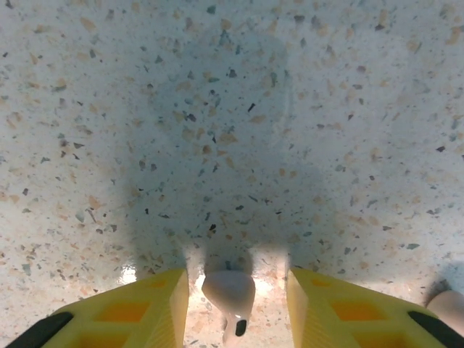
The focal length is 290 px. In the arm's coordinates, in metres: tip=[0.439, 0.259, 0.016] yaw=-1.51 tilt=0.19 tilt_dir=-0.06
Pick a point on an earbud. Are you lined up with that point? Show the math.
Earbud: at (228, 288)
Where the gripper would land: (237, 282)
Gap right in the picture ≈ -0.003 m
Gap up in the picture ≈ 0.004 m
Picture right, in the arm's axes = (cos(yaw), sin(yaw)) = (cos(-1.51), sin(-1.51)) = (0.061, -0.998)
Picture up, in the arm's axes = (-sin(yaw), cos(yaw)) = (0.998, 0.061)
Move = gap right × picture right + gap up × picture up = -0.003 × (0.061, -0.998) + 0.004 × (0.998, 0.061) = (0.004, 0.003) m
Goal = tip + move = (0.439, 0.259) + (0.004, 0.003) = (0.443, 0.262) m
Distance to move = √(0.004² + 0.003²) = 0.005 m
Lined up (within 0.02 m)? 0.005 < 0.02, so yes
